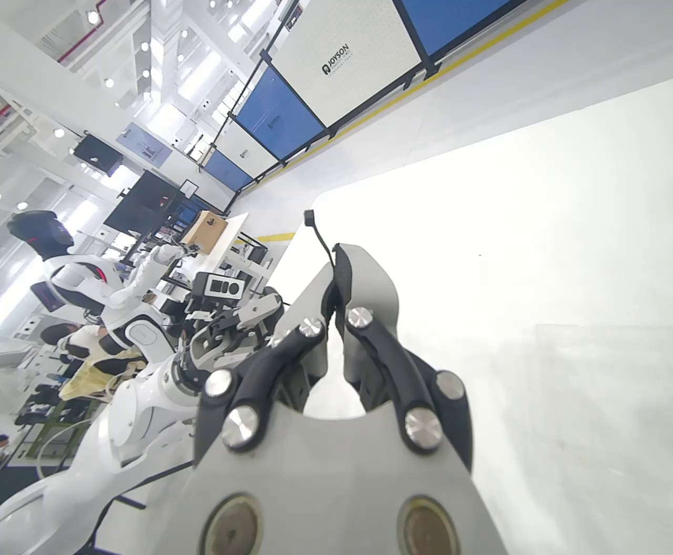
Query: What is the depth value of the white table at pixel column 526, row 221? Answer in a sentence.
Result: The white table at pixel column 526, row 221 sits 0.29 m from the camera.
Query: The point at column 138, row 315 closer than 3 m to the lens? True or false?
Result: true
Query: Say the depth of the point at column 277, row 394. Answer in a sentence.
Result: The camera's distance to the point at column 277, row 394 comes out to 0.07 m.
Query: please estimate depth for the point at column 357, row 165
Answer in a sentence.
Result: As far as I can tell, the point at column 357, row 165 is 2.05 m from the camera.
